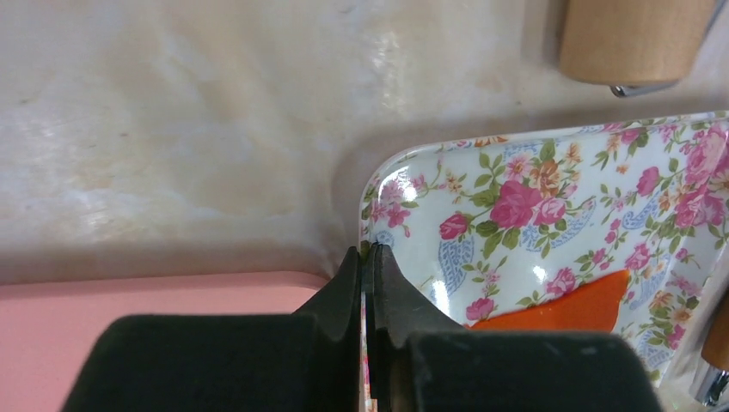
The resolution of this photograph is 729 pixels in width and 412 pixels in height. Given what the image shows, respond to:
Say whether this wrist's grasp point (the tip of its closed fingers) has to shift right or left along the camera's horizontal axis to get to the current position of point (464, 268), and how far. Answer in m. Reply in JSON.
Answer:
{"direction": "right", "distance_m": 0.045}

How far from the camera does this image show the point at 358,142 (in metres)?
0.136

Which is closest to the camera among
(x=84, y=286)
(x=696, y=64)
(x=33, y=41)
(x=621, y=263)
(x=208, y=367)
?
(x=208, y=367)

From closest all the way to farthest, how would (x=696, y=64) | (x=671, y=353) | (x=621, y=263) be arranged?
(x=696, y=64)
(x=621, y=263)
(x=671, y=353)

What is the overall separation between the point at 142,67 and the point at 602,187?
0.198 metres

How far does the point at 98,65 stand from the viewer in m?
0.104

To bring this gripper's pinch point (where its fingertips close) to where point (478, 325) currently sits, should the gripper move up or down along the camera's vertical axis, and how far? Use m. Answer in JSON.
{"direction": "down", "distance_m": 0.044}

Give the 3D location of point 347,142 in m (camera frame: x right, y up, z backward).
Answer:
(-0.008, 0.023, -0.135)

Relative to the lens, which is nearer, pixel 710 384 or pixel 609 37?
pixel 609 37

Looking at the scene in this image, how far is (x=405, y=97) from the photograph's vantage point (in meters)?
0.134

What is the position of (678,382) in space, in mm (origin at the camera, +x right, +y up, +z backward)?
(253, -145, -302)

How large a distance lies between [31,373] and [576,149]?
0.235 metres

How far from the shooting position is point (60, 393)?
0.459 ft

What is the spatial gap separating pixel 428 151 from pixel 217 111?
7.5cm

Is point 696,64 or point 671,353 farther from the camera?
point 671,353

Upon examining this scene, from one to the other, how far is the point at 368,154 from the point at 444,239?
55mm

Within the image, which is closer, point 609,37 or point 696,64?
point 609,37

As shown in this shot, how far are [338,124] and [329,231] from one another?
42 millimetres

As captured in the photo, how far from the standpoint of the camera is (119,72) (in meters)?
0.106

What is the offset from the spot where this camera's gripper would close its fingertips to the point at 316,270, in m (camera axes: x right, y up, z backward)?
(-0.022, -0.008, -0.005)

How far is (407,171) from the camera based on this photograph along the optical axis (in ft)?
0.472

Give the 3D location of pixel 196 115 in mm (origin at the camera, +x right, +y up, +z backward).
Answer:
(-55, 29, -116)

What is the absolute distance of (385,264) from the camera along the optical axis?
124 millimetres

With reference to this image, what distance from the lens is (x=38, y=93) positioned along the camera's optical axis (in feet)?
0.335

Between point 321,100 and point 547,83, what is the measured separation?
0.092 m

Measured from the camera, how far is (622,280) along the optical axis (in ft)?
0.710

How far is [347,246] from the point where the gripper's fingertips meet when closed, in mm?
11
